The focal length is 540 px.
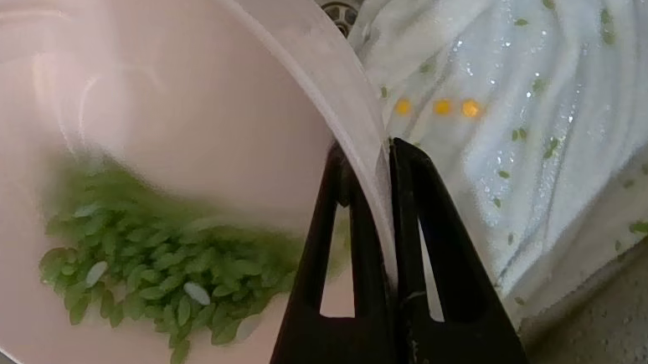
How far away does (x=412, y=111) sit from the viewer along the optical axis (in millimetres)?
383

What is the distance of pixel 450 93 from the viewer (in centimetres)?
36.8

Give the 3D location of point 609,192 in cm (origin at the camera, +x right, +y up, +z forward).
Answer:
(18.6, -0.7, 34.8)

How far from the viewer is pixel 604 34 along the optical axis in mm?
317

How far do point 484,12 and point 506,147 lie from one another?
0.302ft

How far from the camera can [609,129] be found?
33.5cm

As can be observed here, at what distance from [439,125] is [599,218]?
0.406 ft

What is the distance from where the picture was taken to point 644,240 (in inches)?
13.82

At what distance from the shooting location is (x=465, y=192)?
38.9cm

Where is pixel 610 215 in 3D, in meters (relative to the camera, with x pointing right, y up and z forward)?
(0.190, -0.022, 0.354)

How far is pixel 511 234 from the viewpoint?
1.270ft

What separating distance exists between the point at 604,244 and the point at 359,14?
0.234m

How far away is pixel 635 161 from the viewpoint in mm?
334

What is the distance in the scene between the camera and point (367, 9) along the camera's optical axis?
0.376 m

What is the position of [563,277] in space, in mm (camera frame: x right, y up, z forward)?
(172, -69, 385)
